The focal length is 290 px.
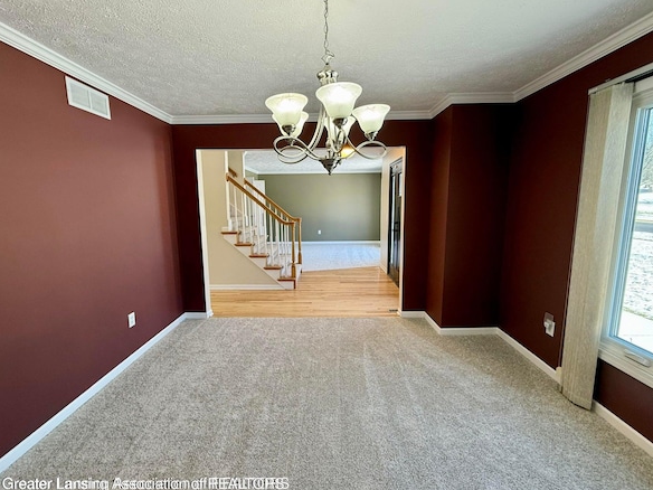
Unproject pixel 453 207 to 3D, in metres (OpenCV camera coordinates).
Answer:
(1.27, -0.38, 2.92)

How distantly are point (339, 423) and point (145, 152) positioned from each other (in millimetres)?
2943

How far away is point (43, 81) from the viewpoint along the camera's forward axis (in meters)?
1.78

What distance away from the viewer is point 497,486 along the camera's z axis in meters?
1.48

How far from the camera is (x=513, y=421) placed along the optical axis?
1.91 meters

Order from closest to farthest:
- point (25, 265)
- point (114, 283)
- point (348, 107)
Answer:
point (348, 107)
point (25, 265)
point (114, 283)

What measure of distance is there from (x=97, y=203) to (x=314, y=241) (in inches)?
296

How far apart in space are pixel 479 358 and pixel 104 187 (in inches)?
139

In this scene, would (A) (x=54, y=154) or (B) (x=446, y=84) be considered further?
(B) (x=446, y=84)

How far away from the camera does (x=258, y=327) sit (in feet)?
11.1

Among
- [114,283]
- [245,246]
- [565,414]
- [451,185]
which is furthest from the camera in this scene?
[245,246]

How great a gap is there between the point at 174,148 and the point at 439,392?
3616 mm

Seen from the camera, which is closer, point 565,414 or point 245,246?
point 565,414

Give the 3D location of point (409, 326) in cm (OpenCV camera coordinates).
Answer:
(95, 93, 336)

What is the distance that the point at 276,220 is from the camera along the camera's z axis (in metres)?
5.13

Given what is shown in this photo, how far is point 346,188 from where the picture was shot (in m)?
9.26

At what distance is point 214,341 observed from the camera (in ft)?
9.85

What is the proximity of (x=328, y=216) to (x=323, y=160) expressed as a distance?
303 inches

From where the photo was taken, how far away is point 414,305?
11.8 feet

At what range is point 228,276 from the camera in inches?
196

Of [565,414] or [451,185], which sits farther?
[451,185]

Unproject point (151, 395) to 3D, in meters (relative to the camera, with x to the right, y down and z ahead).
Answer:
(-1.32, 1.13, 2.17)

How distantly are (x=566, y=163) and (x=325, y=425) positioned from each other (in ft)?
8.39
